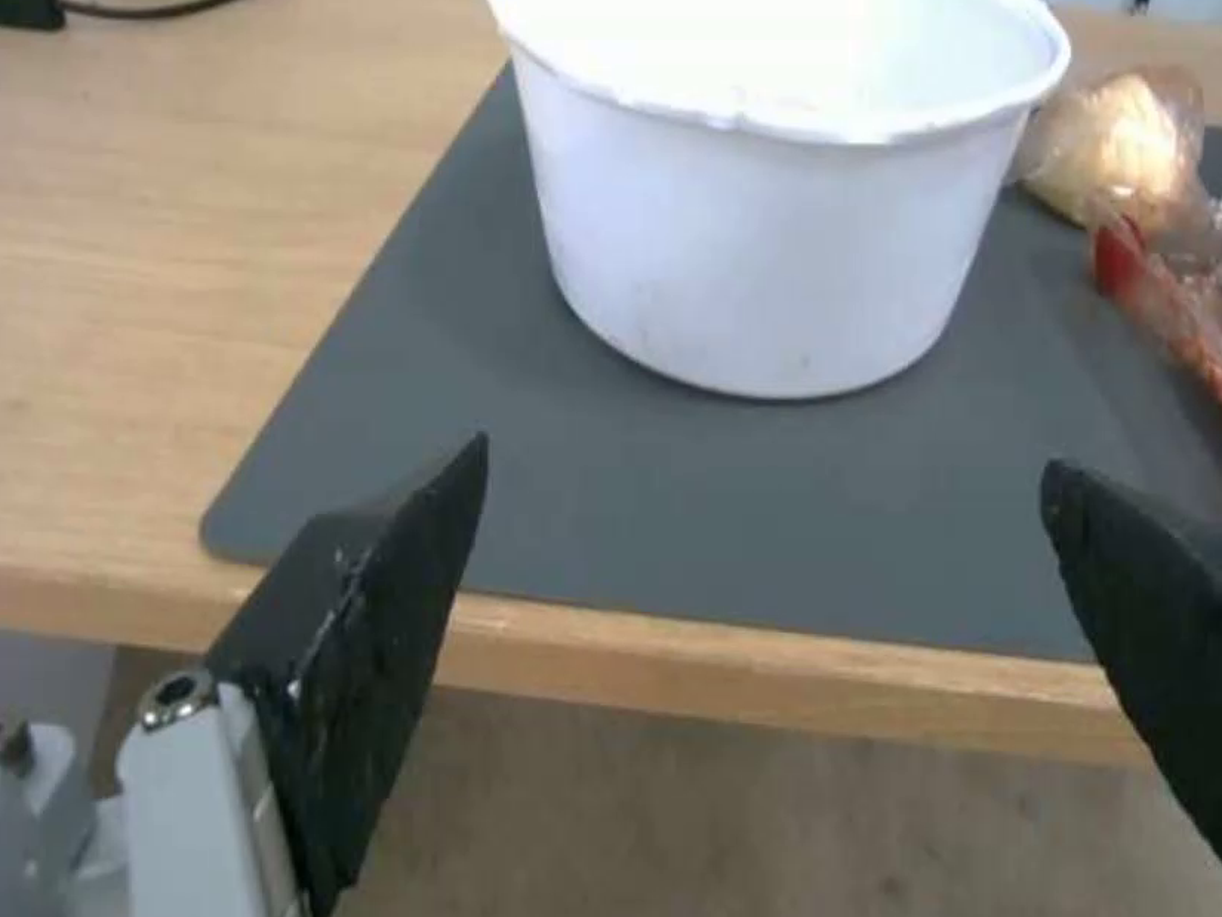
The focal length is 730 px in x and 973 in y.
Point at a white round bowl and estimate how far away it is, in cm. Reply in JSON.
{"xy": [773, 128], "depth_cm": 20.2}
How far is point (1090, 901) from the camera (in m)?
0.96
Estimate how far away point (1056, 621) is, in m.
0.22
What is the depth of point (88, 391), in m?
0.26
